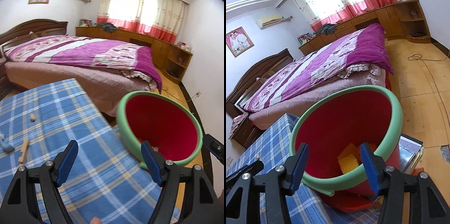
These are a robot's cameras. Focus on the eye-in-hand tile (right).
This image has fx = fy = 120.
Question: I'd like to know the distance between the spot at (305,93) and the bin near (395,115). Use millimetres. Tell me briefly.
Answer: 770 mm

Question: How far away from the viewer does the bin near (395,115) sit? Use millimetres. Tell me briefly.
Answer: Approximately 164 mm.

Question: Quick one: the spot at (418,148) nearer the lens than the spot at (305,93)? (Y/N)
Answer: Y

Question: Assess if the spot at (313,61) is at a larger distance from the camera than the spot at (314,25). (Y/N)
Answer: N

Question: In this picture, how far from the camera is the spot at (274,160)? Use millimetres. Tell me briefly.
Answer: Estimated at 298 mm.

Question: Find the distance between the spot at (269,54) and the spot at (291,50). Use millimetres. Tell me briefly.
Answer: Around 746 mm, point to point.

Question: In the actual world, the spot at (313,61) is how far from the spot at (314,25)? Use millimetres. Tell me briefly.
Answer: It's about 2265 mm.

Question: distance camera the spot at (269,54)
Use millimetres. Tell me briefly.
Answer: Close to 2266 mm.

